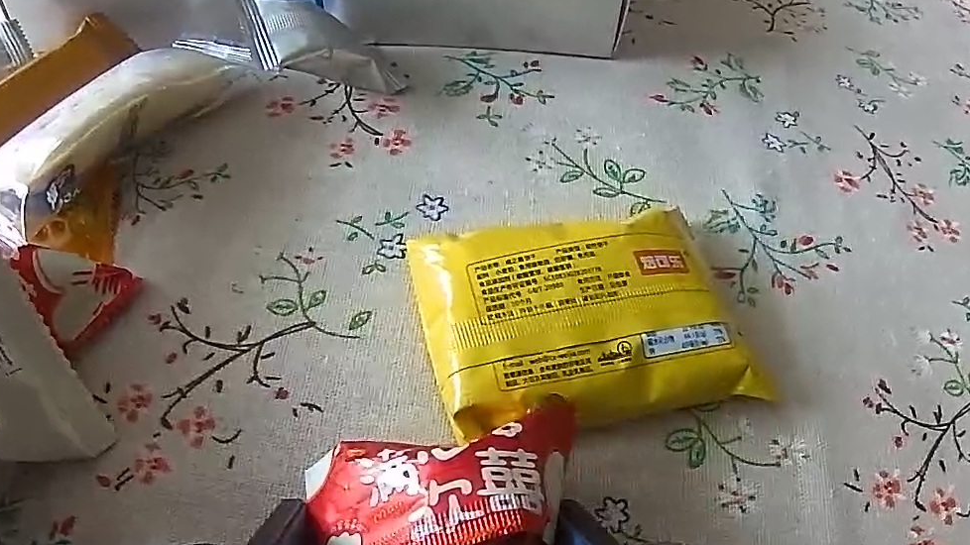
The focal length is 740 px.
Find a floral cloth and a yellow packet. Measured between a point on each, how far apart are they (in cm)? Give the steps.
Floral cloth: pixel (878, 116), depth ≈ 25.0 cm
Yellow packet: pixel (581, 325), depth ≈ 17.2 cm
Offset across the image ≈ 16.9 cm
Depth offset = 25.0 − 17.2 = 7.8 cm
Distance = √(offset across the image² + depth offset²) = √(16.9² + 7.8²) = 18.6 cm
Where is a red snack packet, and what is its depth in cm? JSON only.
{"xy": [441, 513], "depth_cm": 12.3}
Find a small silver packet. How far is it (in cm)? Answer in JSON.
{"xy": [310, 42], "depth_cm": 22.2}
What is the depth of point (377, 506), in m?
0.127
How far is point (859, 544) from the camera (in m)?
0.161
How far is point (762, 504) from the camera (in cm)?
16.8
